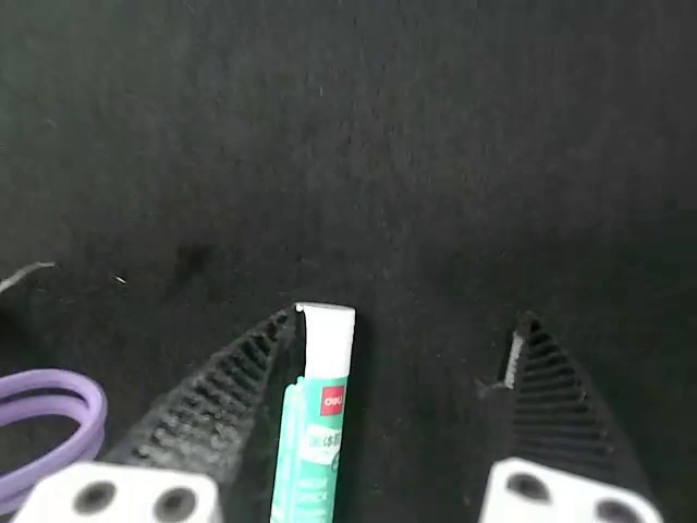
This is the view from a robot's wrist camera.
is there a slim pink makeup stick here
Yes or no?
no
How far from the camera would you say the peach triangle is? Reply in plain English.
I can't see the peach triangle here.
